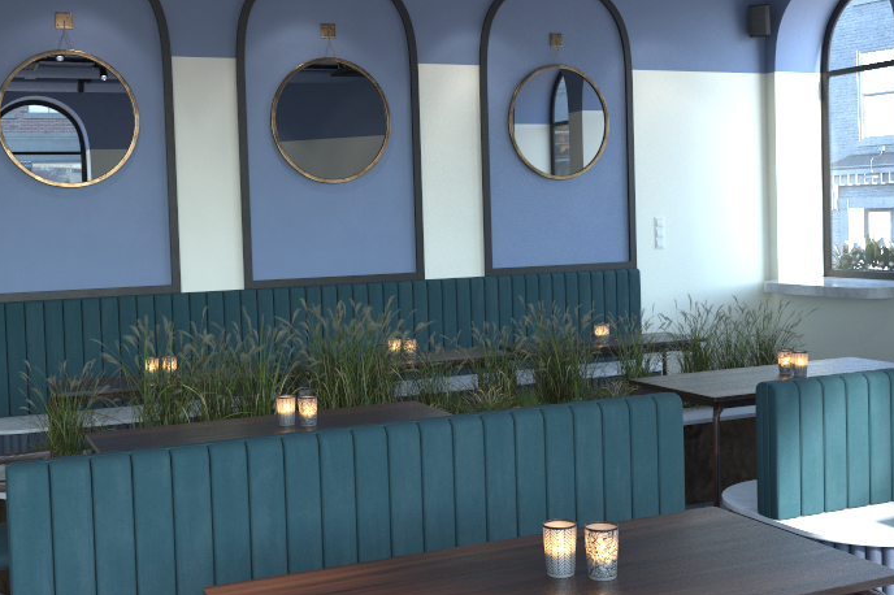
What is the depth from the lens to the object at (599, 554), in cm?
264.5
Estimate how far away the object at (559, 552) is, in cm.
267.5
